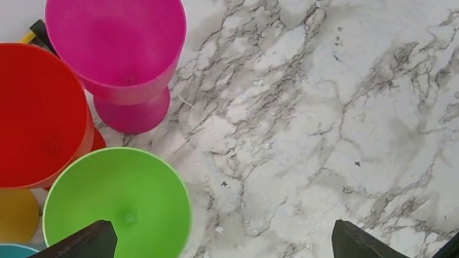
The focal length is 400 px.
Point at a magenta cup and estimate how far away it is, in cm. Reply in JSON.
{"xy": [116, 14], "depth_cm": 29.3}
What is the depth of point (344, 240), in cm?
13.5
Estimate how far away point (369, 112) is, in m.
0.460
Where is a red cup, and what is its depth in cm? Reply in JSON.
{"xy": [10, 117], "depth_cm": 27.1}
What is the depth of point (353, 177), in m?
0.448
